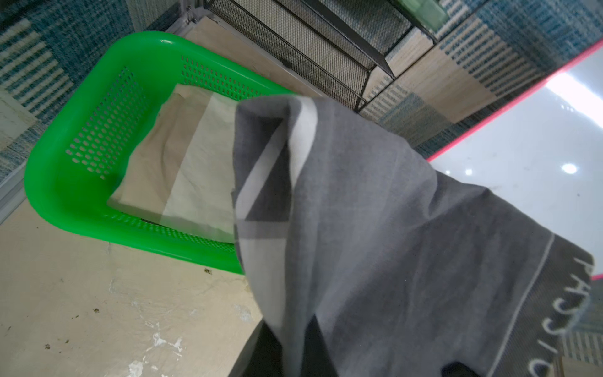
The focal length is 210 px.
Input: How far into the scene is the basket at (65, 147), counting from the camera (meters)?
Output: 0.223 m
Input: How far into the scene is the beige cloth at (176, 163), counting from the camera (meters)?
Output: 0.280 m
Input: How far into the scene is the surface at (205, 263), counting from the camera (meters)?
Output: 0.234 m
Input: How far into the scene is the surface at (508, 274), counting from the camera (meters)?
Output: 0.143 m
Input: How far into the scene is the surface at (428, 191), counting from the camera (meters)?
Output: 0.153 m
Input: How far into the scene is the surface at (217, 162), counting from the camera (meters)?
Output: 0.305 m
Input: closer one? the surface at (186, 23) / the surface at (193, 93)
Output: The surface at (193, 93)
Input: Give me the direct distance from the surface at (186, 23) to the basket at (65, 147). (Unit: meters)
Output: 0.358 m
